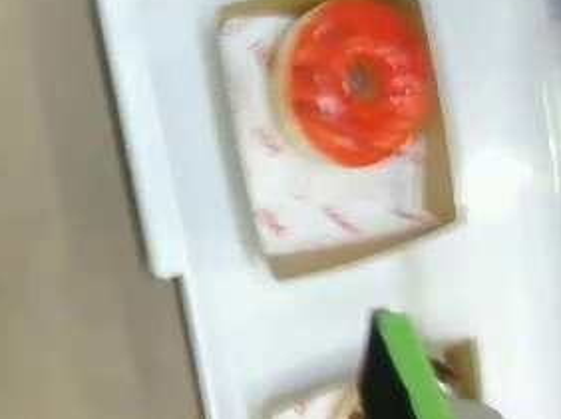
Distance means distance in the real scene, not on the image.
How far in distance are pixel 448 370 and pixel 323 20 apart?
22.0cm

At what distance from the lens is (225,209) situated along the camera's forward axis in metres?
0.38

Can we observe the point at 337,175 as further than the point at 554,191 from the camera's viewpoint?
No

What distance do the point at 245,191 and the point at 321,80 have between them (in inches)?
2.83

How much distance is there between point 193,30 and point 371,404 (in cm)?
27.4

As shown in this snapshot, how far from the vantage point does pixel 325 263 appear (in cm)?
38.9

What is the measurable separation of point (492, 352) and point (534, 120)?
0.16 metres

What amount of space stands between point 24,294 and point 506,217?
315mm

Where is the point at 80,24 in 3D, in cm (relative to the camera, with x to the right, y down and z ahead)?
(-10.1, -9.4, 34.8)

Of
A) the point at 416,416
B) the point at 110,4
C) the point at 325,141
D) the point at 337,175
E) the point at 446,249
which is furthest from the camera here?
the point at 446,249

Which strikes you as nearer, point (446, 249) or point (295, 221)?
point (295, 221)

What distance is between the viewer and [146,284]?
37.1cm

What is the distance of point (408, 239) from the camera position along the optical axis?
0.41 m

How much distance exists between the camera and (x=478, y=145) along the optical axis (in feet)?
1.52

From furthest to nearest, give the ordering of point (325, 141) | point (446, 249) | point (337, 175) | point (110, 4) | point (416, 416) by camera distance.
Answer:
point (446, 249)
point (337, 175)
point (325, 141)
point (110, 4)
point (416, 416)

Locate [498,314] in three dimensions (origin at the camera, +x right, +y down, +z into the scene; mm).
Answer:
(152, 74, 482)

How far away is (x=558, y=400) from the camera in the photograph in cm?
51.9

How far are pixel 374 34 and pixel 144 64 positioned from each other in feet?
0.42

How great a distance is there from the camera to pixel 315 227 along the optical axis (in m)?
0.41

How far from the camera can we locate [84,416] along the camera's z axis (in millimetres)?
361

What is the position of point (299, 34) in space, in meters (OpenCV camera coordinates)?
(0.011, -0.091, 0.369)

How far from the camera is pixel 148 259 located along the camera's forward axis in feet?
1.22

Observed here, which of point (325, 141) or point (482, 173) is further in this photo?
point (482, 173)
